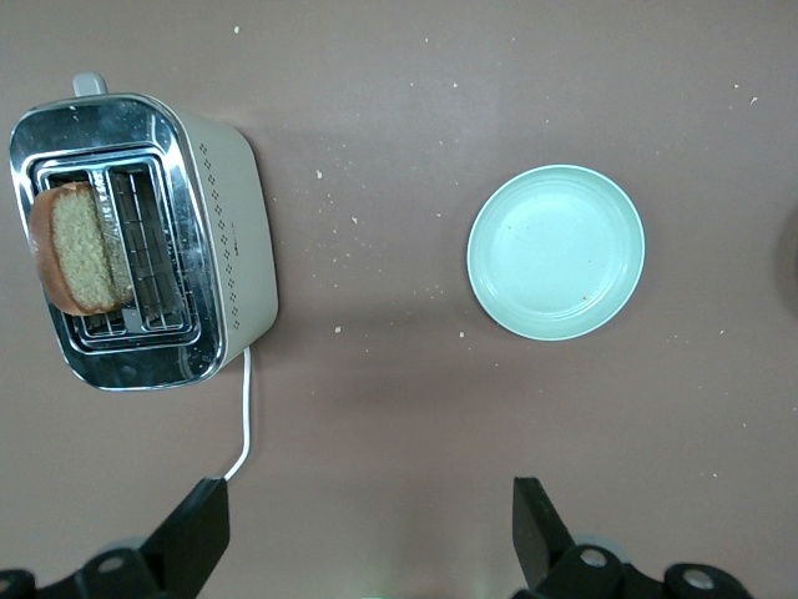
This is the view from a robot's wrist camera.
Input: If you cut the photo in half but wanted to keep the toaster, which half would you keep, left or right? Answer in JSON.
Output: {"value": "left"}
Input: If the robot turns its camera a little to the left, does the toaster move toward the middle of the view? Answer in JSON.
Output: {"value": "yes"}
